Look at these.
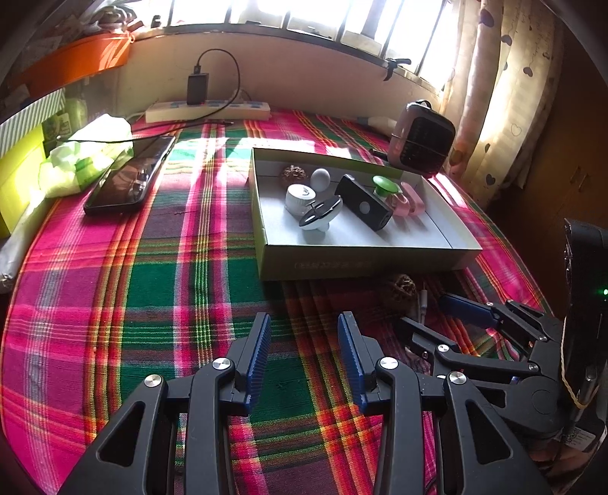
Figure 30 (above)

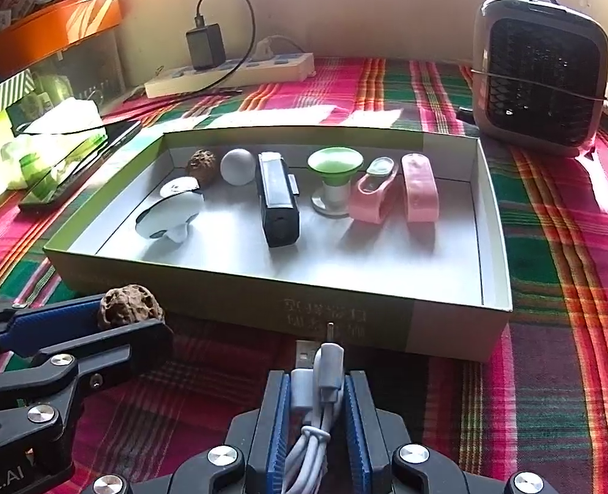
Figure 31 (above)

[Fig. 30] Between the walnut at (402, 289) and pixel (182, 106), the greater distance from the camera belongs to pixel (182, 106).
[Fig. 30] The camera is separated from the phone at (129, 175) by 20.4 cm.
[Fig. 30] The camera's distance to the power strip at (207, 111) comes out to 35.7 cm.
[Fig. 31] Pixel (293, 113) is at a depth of 37.1 cm.
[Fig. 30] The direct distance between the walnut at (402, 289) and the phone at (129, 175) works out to 30.2 cm.
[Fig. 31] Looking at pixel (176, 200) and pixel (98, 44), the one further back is pixel (98, 44).
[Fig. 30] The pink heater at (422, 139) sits 33.1 cm from the camera.
